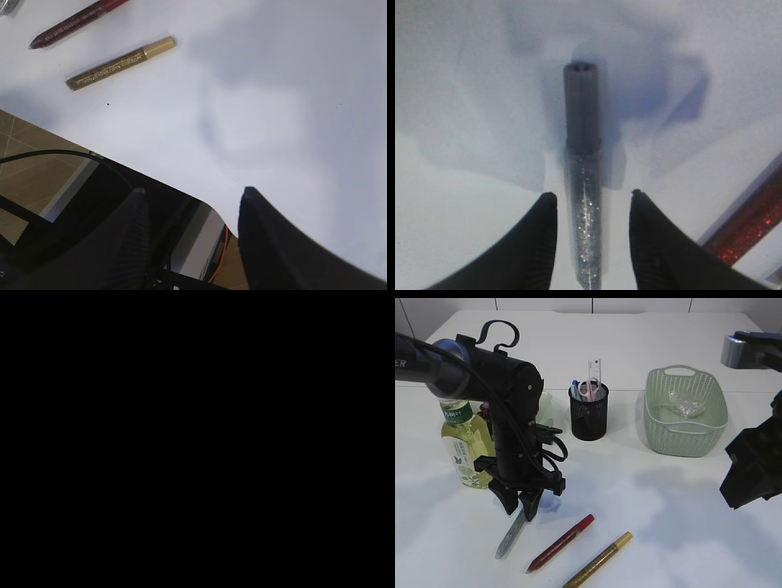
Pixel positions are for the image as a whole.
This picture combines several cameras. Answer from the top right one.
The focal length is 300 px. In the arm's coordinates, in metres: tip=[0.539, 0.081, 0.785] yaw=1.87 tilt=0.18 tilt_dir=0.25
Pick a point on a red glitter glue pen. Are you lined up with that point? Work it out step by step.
Red glitter glue pen: pixel (751, 224)
Where the gripper would land: (594, 192)
Offset right in the image ≈ 0.075 m
Offset up in the image ≈ -0.021 m
Image right, in the arm's axes = (cos(yaw), sin(yaw)) = (cos(1.87), sin(1.87)) = (-0.295, 0.956)
Image up, in the arm's axes = (-sin(yaw), cos(yaw)) = (-0.956, -0.295)
Move = offset right * image right + offset up * image up = 0.075 * (-0.295, 0.956) + (-0.021) * (-0.956, -0.295) = (-0.002, 0.078) m
Goal = tip + move = (0.539, 0.081) + (-0.002, 0.078) = (0.537, 0.159) m
Distance to move = sqrt((-0.002)^2 + 0.078^2) = 0.078 m
Lined up (within 0.02 m)? 0.078 >= 0.02, so no
